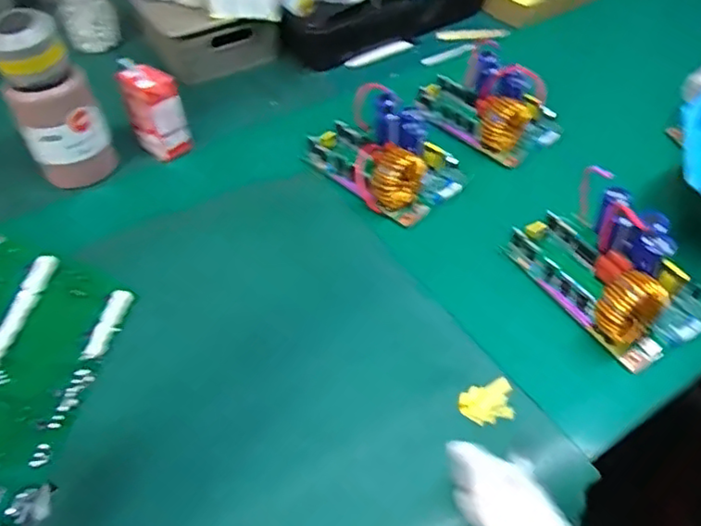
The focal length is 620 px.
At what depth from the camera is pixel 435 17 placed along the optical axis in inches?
40.00

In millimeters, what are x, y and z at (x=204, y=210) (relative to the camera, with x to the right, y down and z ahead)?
(-164, -59, 698)

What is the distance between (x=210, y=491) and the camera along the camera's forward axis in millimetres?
509

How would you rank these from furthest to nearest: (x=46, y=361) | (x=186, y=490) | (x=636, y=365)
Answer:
(x=636, y=365) > (x=186, y=490) > (x=46, y=361)

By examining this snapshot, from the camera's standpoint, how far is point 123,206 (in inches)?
29.77

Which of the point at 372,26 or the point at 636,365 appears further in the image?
the point at 372,26

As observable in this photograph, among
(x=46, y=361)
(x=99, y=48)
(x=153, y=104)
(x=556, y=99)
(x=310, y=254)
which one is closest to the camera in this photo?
(x=46, y=361)

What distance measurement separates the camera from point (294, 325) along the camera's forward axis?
23.56 inches

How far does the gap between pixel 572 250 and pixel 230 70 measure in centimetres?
56.4

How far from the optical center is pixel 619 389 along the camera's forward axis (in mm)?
544

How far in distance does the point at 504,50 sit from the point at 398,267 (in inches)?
18.19

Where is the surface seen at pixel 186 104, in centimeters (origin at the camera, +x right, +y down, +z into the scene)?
(-22.7, -22.1, 86.3)

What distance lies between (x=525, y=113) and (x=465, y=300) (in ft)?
0.918

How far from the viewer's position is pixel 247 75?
924 millimetres

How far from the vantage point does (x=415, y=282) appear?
64.7cm

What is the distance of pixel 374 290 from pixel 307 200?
6.10 inches

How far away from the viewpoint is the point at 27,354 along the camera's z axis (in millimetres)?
383

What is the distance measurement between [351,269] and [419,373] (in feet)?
0.451

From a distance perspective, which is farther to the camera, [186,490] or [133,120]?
[133,120]

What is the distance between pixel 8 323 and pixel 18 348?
0.054ft

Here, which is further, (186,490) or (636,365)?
(636,365)

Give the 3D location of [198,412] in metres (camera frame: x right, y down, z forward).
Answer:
(-0.130, 0.128, 0.536)

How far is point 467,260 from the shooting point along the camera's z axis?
0.668m
